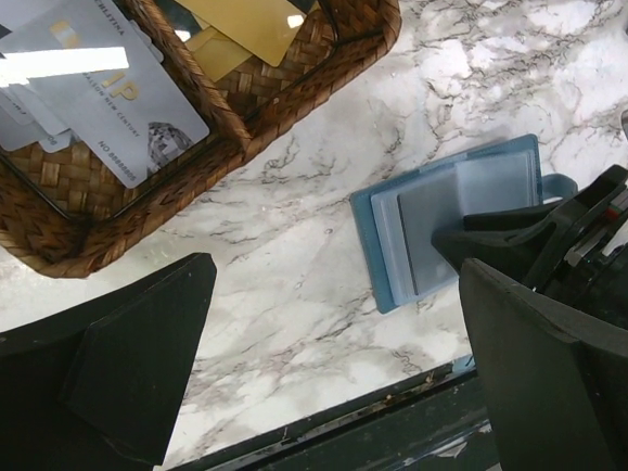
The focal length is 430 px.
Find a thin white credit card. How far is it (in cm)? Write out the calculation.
Pixel: (141, 124)
Opposite edges: (62, 120), (148, 51)
Size in the image = √((148 − 62)² + (120 − 51)²) = 110 px
Actual size ≈ 5.4 cm
Distance = focal length × actual size / size in the image = 430 × 5.4 / 110 = 21.1 cm
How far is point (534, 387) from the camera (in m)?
0.087
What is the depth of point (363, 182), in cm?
30.3
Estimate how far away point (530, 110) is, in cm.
35.4
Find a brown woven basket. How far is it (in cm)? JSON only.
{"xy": [71, 220], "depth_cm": 22.1}
